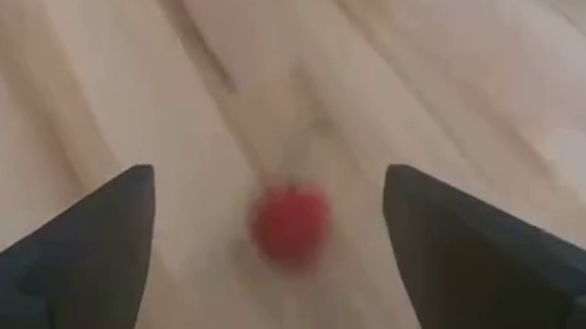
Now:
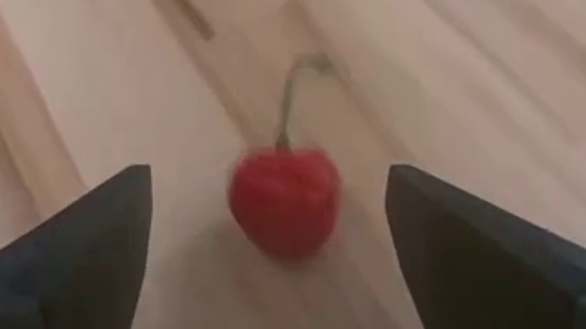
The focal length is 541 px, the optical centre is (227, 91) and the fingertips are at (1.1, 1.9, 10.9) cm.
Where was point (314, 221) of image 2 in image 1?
[315, 243]
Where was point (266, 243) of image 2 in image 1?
[274, 260]
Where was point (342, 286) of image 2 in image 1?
[336, 298]
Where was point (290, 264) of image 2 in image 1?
[294, 279]
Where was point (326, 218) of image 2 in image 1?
[324, 241]
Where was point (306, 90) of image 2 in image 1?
[307, 141]
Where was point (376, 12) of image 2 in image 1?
[363, 83]
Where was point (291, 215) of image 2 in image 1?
[296, 235]
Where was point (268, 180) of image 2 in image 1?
[277, 207]
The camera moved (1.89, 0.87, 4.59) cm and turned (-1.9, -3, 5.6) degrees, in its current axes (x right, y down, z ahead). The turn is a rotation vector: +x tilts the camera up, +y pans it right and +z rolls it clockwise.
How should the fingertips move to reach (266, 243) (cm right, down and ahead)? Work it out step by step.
Match in image 1: (274, 260)
Lens distortion: small
Corrected for the turn = (274, 260) rotated by (1.9, 3, -5.6) degrees = (317, 235)
Disparity in x = 317 - 266 = 51 px
Pixels from centre = 317 - 227 = 90 px
Depth = (focal length * move right - pixels from centre * move ahead) / disparity = (541 * 1.89 - 90 * 4.59) / 51 = (1022.49 - 413.1) / 51 = 609.39 / 51 = 11.9 cm
Right of the camera = (x - centre x) * depth / focal length = (266 - 227) * 11.9 / 541 = 0.9 cm
Down from the camera = (y - centre y) * depth / focal length = (243 - 91) * 11.9 / 541 = 3.3 cm
From the fingertips = (right, down, depth) - fingertips = (0.9, 3.3, 11.9) - (1.1, 1.9, 10.9) = (-0.2, 1.4, 1.0) cm
Is that point where the fingertips would close? maybe
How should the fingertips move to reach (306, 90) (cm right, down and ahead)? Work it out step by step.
Match in image 1: (307, 141)
Lens distortion: small
Corrected for the turn = (307, 141) rotated by (1.9, 3, -5.6) degrees = (340, 114)
Disparity in x = 340 - 306 = 34 px
Pixels from centre = 340 - 227 = 113 px
Depth = (focal length * move right - pixels from centre * move ahead) / disparity = (541 * 1.89 - 113 * 4.59) / 34 = (1022.49 - 518.67) / 34 = 503.82 / 34 = 14.8 cm
Right of the camera = (x - centre x) * depth / focal length = (306 - 227) * 14.8 / 541 = 2.2 cm
Down from the camera = (y - centre y) * depth / focal length = (90 - 91) * 14.8 / 541 = 0.0 cm
From the fingertips = (right, down, depth) - fingertips = (2.2, 0.0, 14.8) - (1.1, 1.9, 10.9) = (1.1, -1.9, 3.9) cm
Is that point where the fingertips would close? no
